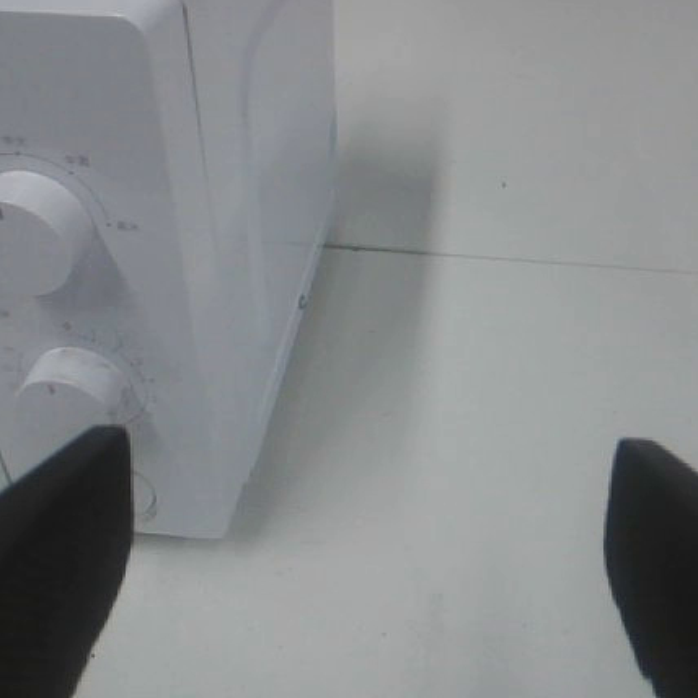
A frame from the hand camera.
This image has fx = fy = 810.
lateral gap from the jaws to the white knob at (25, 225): 0.10 meters to the left.
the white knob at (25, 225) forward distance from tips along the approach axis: 0.14 meters.
